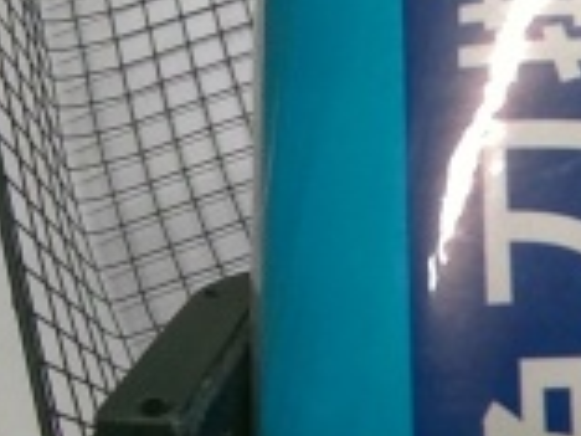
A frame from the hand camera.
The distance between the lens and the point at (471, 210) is 6 cm.
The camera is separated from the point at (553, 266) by 6 cm.
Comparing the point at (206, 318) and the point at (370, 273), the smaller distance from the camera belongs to the point at (370, 273).
